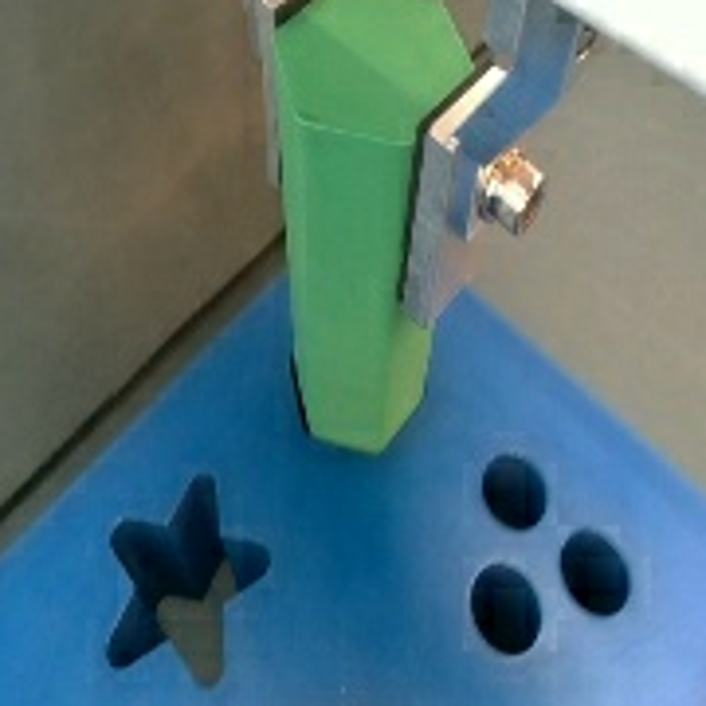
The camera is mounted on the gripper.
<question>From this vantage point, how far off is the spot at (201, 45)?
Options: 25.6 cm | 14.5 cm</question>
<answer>25.6 cm</answer>
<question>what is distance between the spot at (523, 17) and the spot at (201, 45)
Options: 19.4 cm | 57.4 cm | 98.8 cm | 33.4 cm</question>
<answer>19.4 cm</answer>
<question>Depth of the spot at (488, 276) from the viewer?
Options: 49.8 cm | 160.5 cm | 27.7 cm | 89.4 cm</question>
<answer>27.7 cm</answer>
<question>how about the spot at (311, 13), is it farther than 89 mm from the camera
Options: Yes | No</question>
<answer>Yes</answer>
